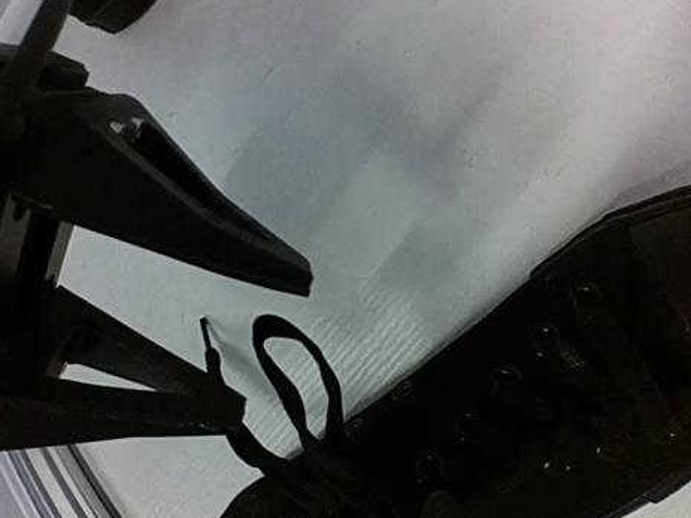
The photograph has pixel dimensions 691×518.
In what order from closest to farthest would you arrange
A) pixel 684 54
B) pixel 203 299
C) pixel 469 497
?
pixel 469 497, pixel 684 54, pixel 203 299

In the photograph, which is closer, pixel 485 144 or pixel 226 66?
pixel 485 144

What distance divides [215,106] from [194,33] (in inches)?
2.22

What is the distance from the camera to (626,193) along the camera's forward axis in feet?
0.550

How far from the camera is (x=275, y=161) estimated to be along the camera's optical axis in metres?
0.237

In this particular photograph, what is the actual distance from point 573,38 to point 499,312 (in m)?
0.116

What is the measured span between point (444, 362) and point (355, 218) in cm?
8.2

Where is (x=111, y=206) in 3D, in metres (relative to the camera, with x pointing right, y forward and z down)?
(-0.050, 0.102, -0.011)

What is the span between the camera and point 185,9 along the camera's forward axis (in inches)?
11.00

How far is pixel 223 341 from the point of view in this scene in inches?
9.55

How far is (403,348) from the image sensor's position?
20.2 cm

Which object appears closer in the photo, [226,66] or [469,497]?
[469,497]

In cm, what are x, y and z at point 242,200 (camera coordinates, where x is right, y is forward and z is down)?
(-5.0, 24.4, -2.8)

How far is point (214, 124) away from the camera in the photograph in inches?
10.12

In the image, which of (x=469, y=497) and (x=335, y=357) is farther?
(x=335, y=357)

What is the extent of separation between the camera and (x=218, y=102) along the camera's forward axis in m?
0.258

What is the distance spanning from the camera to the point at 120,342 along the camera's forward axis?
0.152 meters

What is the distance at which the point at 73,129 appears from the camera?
0.305 ft

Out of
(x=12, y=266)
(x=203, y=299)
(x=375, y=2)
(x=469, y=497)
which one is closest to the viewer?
(x=12, y=266)

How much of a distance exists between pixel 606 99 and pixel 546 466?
133 mm

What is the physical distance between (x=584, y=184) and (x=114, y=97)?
6.36 inches

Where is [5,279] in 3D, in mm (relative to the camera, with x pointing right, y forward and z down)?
(-83, 107, 5)
